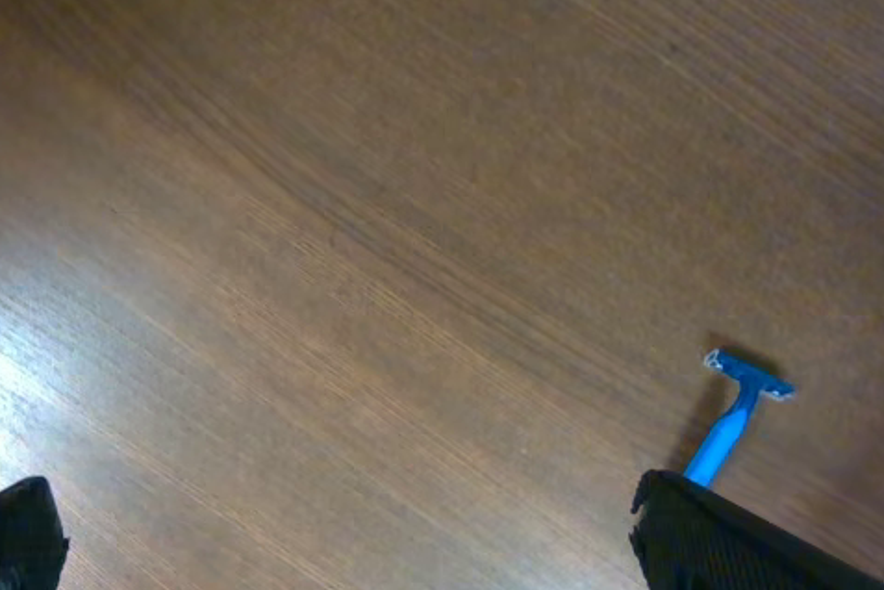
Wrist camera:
Would moving the gripper 26 cm in its pointing direction leave it still before the blue razor?
no

how far is the blue razor off the gripper centerline, left or right? In centimeters, please.
20.8 right

